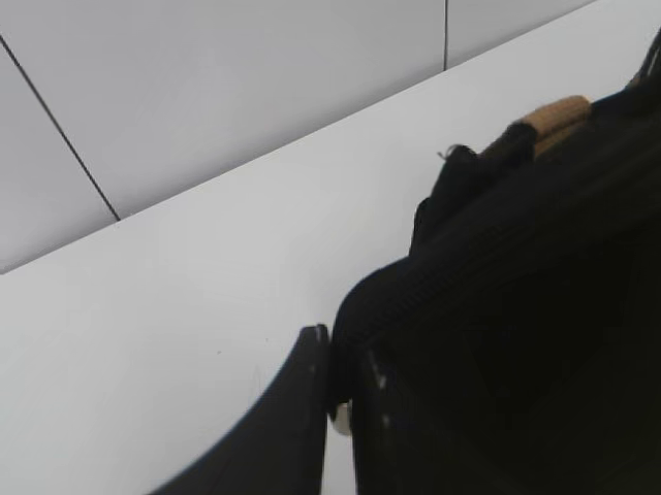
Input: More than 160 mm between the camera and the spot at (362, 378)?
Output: No
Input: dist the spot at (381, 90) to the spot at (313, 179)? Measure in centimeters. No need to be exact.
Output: Around 16 cm, point to point.
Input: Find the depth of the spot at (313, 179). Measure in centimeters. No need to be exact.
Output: The depth is 49 cm.
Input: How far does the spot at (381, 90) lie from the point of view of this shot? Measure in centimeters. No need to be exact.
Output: The depth is 57 cm.
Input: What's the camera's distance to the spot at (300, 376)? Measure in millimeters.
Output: That's 93 mm.
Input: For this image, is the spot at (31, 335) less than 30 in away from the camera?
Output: Yes
